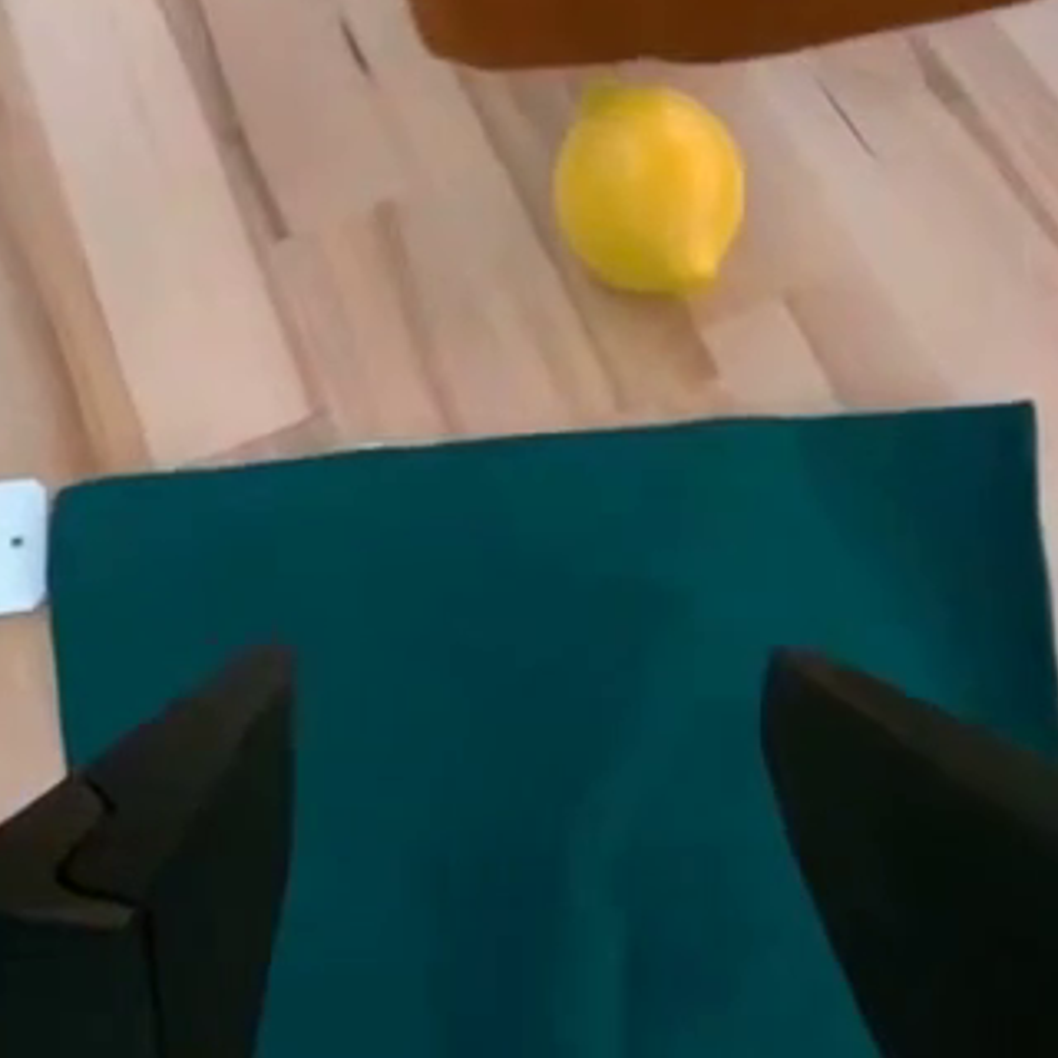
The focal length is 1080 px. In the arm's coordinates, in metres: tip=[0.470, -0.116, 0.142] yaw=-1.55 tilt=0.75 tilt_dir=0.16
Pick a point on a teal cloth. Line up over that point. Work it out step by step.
Teal cloth: pixel (530, 593)
Spot straight below the gripper: (548, 824)
Offset right in the image ≈ -0.002 m
Offset up in the image ≈ 0.051 m
Image right, in the arm's axes = (cos(yaw), sin(yaw)) = (cos(-1.55), sin(-1.55)) = (0.021, -1.000)
Image up, in the arm's axes = (-sin(yaw), cos(yaw)) = (1.000, 0.021)
Move = offset right * image right + offset up * image up = -0.002 * (0.021, -1.000) + 0.051 * (1.000, 0.021) = (0.051, 0.003) m
Goal = tip + move = (0.470, -0.116) + (0.051, 0.003) = (0.521, -0.113) m
Length of the move = sqrt(0.051^2 + 0.003^2) = 0.051 m
Lined up before moving (within 0.02 m)? 0.051 >= 0.02, so no
